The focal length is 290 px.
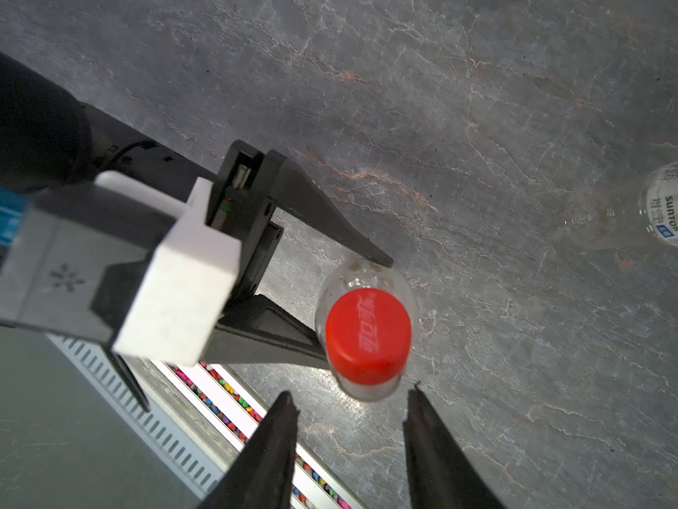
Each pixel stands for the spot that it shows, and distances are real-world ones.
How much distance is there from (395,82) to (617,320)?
36.4 centimetres

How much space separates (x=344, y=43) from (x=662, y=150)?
38.6 cm

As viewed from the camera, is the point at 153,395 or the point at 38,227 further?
the point at 153,395

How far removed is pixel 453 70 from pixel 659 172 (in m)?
0.217

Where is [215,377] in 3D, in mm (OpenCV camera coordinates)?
(-152, 141, 361)

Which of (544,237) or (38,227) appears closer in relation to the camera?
(38,227)

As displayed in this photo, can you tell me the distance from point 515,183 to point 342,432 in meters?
0.340

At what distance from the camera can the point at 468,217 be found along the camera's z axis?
1.077 feet

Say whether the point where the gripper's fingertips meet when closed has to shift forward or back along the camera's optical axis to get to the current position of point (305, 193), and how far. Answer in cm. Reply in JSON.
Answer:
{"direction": "forward", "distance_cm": 5.5}

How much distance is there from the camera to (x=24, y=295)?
0.071m

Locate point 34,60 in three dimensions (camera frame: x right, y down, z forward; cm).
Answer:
(-38.5, -22.9, 37.0)

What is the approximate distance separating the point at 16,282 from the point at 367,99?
0.338 metres

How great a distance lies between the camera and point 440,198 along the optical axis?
13.00 inches

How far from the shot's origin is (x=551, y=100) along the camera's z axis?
318mm

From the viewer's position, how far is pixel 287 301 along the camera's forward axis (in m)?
0.346

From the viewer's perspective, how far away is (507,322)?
32.7 centimetres

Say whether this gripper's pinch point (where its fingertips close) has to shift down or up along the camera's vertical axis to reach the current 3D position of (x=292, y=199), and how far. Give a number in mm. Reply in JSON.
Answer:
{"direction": "up", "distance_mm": 75}

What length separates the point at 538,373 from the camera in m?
0.325

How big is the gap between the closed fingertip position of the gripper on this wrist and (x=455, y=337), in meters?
0.274

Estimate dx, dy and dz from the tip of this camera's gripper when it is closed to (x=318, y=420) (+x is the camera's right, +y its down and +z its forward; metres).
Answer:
(-0.028, 0.136, 0.251)

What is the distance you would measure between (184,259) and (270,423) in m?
0.049

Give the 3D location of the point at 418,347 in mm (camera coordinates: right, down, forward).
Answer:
(95, 102, 336)

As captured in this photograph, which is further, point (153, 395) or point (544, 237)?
point (153, 395)

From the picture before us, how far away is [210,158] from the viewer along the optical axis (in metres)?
0.351

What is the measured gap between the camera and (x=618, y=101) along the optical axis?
312mm
